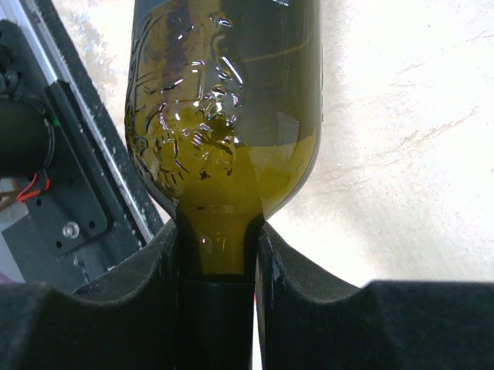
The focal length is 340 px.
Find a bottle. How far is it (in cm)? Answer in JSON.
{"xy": [224, 100], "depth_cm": 11.4}
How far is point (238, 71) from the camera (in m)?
0.11
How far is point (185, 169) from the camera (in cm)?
11.7
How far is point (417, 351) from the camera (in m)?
0.03
